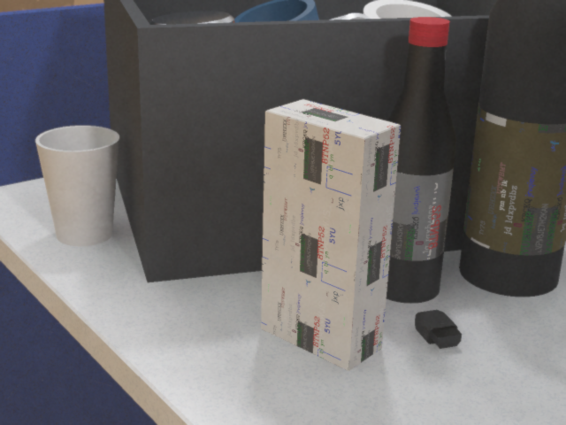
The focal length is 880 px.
the box at (327,228) distance from viewpoint: 0.614m
depth reading for the bottle at (422,167): 0.689m
camera depth of the plug at (437,328): 0.674m
the spot at pixel (472,368) or the cup at (80,181) farther away: the cup at (80,181)
